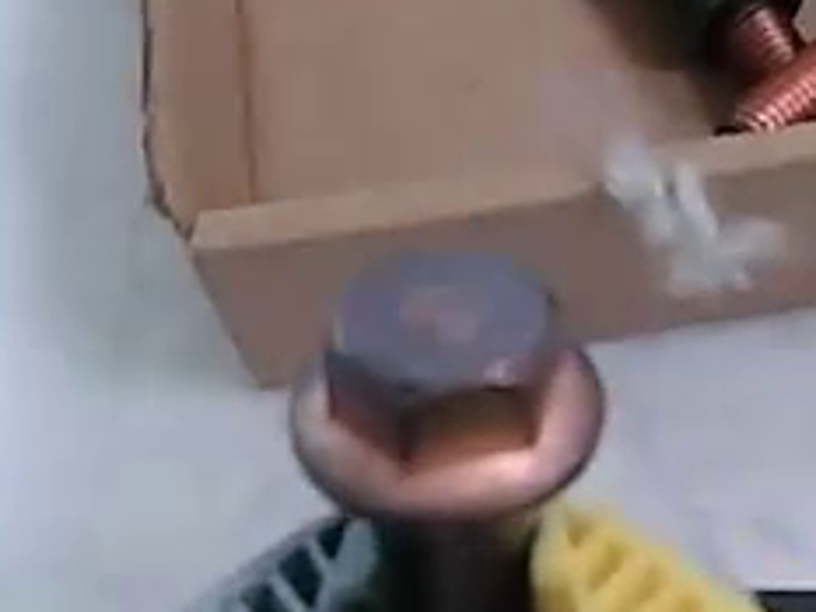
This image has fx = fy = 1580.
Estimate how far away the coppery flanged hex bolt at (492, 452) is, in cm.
11.3
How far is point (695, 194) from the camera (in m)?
0.207
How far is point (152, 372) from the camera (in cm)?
22.7
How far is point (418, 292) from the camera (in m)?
0.114
